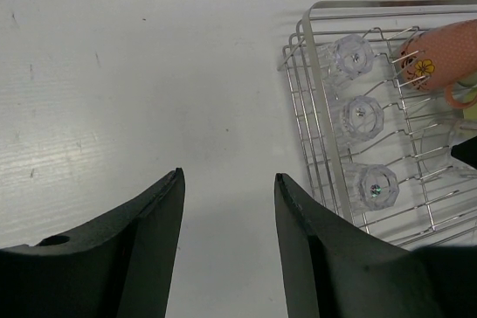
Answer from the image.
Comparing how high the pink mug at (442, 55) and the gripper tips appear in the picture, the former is higher.
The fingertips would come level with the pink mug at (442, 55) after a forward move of 27.2cm.
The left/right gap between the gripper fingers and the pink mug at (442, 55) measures 25.2cm to the right.
